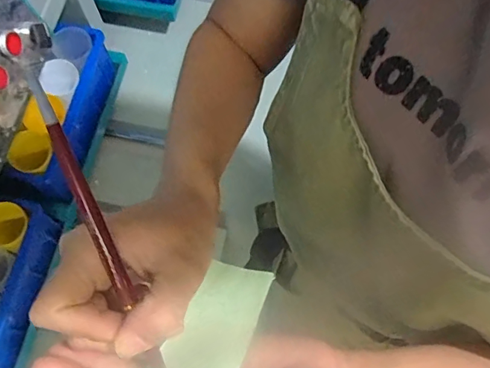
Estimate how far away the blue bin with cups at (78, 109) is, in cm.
72.6
